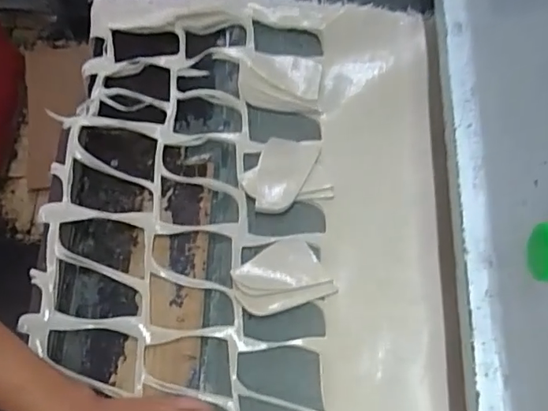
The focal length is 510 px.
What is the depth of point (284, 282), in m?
0.524
